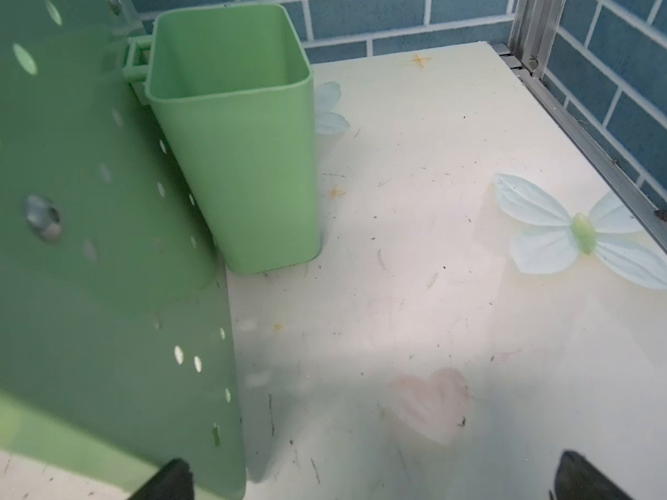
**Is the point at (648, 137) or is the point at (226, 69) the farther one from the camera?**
The point at (648, 137).

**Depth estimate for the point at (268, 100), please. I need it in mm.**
143 mm.

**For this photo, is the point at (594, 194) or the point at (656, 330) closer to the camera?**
The point at (656, 330).

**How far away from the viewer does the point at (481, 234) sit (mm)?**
226 mm.

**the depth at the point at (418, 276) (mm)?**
210 mm.

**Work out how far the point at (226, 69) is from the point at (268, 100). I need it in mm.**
84 mm.

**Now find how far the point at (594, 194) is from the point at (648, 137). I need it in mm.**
111 mm.

